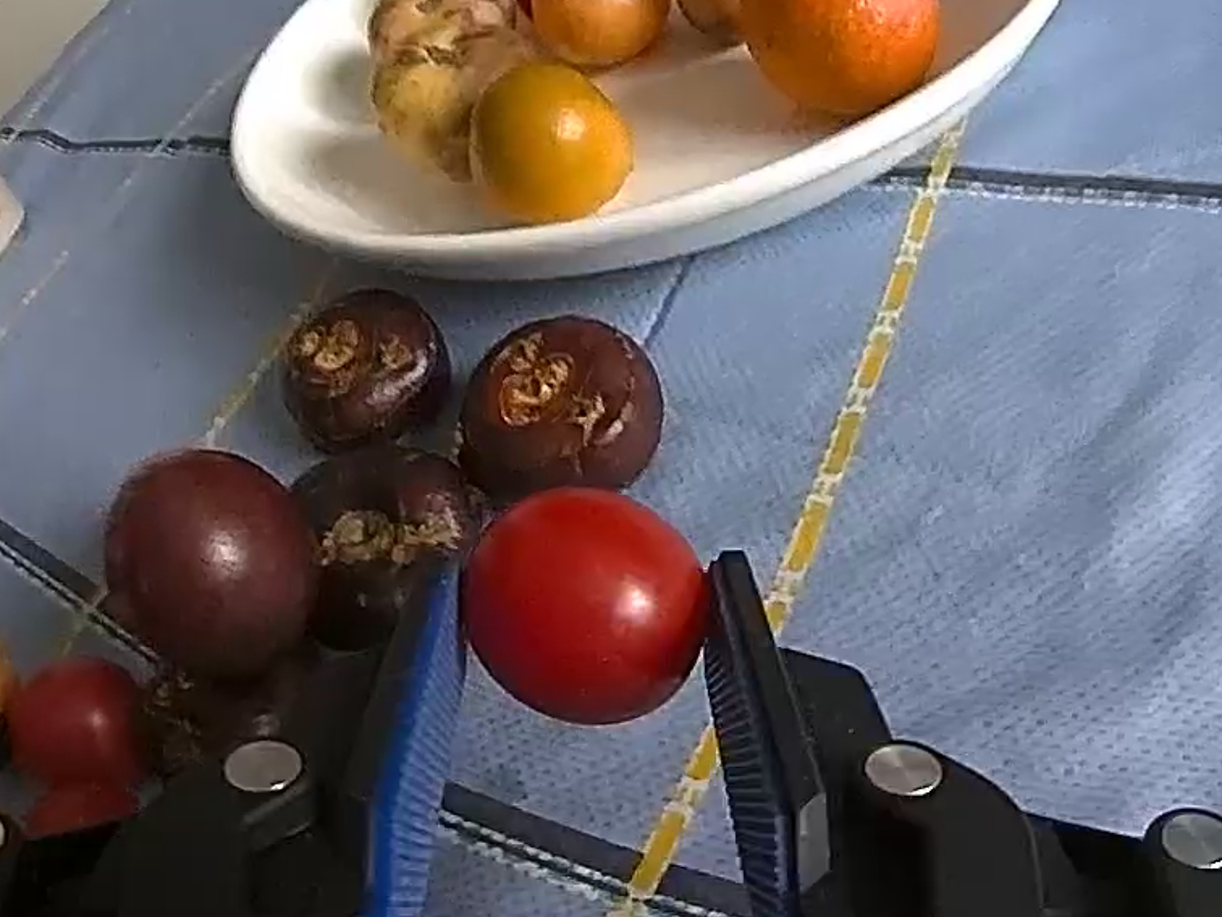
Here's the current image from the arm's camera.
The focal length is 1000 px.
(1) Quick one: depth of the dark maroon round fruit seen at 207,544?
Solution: approx. 152 mm
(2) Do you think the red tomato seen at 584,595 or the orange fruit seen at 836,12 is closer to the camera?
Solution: the red tomato
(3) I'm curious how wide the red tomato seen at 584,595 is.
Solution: approx. 29 mm
